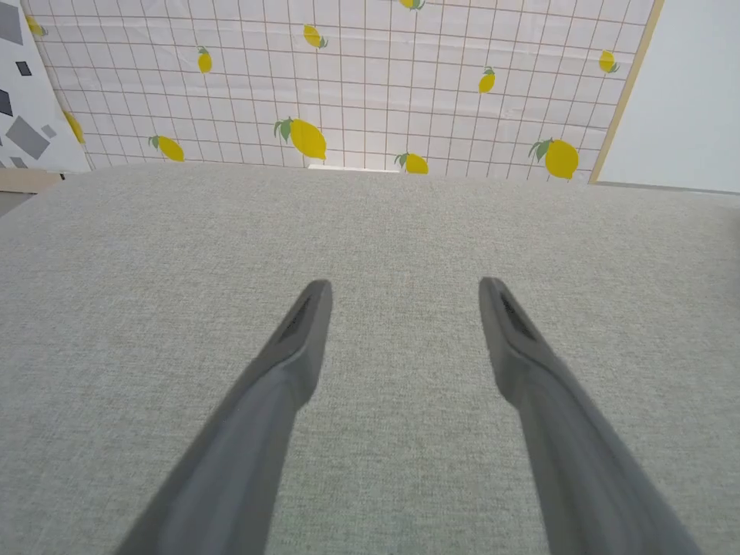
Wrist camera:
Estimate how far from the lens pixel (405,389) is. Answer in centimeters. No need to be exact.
roughly 18 centimeters

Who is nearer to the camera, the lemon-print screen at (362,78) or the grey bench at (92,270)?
the grey bench

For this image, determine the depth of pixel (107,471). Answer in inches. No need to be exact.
roughly 6 inches

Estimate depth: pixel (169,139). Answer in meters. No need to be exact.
roughly 0.90 meters

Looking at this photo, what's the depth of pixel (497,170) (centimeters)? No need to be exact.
roughly 86 centimeters

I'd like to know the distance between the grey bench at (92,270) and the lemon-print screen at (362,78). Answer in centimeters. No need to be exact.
roughly 68 centimeters

